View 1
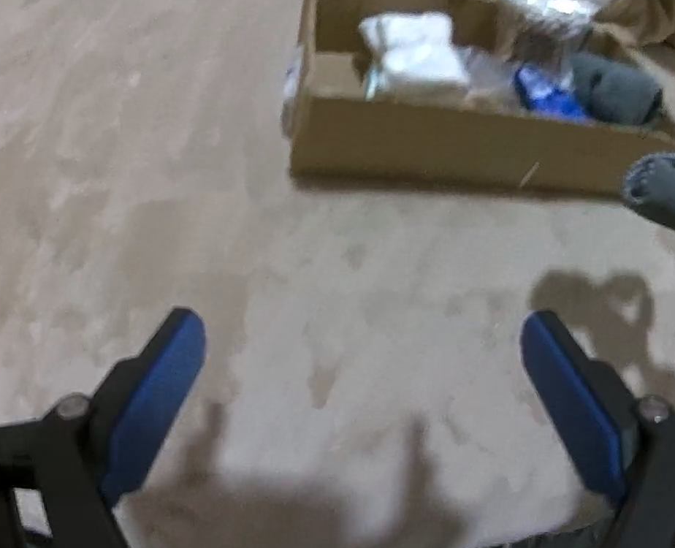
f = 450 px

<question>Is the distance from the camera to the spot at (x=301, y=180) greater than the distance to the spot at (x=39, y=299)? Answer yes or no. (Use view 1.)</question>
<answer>Yes.</answer>
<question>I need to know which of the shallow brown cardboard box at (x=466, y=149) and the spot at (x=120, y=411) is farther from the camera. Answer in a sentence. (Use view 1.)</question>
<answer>It's the shallow brown cardboard box at (x=466, y=149).</answer>
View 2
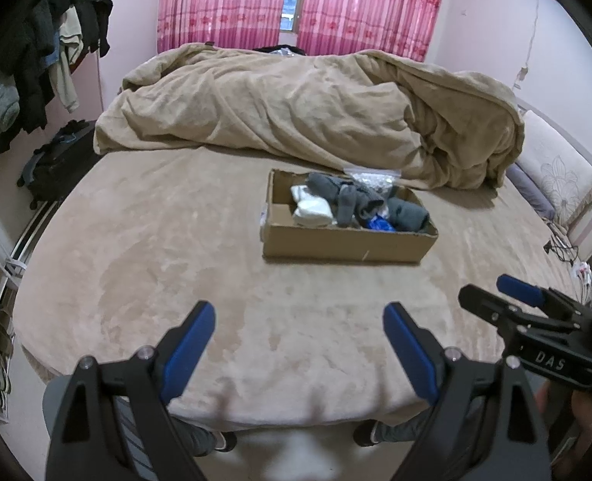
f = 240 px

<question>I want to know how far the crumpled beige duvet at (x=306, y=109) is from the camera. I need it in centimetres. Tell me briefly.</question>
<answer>Roughly 43.8cm.</answer>
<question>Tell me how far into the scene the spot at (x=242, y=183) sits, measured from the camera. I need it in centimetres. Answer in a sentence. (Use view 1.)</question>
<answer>That's 24.0cm.</answer>
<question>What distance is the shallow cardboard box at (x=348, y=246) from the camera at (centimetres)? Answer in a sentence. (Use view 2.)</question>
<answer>The shallow cardboard box at (x=348, y=246) sits about 30.6cm away.</answer>
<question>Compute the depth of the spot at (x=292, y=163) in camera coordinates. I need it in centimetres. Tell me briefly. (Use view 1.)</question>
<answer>Estimated at 24.1cm.</answer>
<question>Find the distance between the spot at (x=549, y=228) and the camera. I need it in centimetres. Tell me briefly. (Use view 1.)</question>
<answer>Roughly 25.7cm.</answer>
